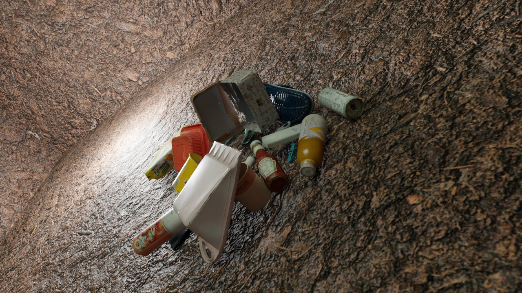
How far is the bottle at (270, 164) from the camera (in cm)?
100.0
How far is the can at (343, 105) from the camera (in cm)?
99.6
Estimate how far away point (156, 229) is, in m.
1.03
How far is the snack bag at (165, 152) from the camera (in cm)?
148.2
